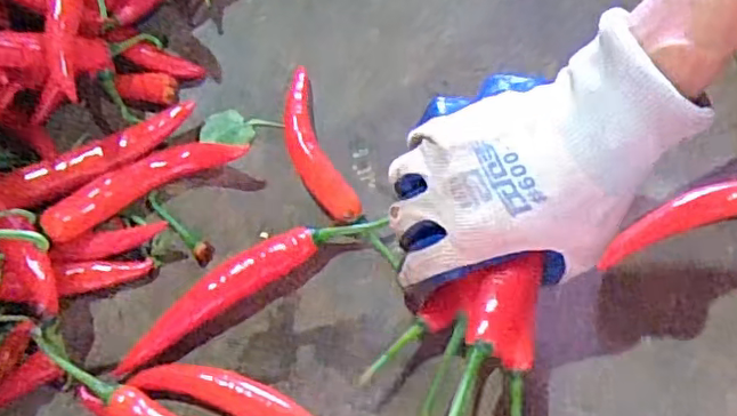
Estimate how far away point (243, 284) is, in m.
0.370
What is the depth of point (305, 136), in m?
0.394
